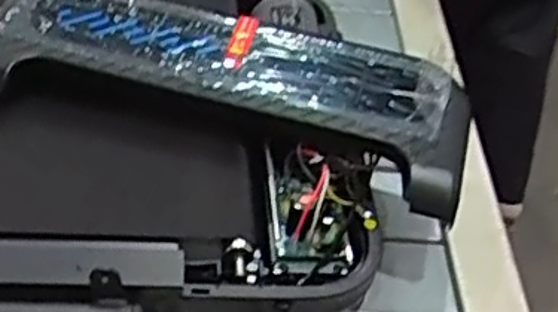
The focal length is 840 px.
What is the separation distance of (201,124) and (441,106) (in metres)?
0.236

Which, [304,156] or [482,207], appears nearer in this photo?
[304,156]

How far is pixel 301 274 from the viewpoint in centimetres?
81.2

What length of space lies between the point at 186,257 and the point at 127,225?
14.0 centimetres

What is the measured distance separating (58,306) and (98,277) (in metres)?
0.053

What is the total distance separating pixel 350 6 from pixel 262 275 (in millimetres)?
523

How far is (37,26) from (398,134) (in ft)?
1.326

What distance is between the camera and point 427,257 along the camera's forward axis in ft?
2.974

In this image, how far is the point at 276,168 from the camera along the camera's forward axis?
862mm

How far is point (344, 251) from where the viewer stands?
824 millimetres

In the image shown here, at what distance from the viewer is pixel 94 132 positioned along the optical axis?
2.855ft

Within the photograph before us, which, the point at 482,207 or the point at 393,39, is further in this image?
the point at 393,39

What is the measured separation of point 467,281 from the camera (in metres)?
0.885

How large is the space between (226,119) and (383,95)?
0.155 meters

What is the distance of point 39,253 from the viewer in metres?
0.725

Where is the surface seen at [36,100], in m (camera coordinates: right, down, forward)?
(-0.253, -0.059, 0.858)

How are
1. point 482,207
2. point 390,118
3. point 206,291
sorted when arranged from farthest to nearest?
point 482,207
point 390,118
point 206,291

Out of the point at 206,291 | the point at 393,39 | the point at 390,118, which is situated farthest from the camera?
the point at 393,39

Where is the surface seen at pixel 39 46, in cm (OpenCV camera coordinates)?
(-25.0, -11.5, 86.0)

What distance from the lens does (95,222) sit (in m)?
0.899

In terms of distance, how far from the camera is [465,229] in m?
0.904

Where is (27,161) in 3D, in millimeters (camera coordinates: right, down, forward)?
(-269, 5, 877)
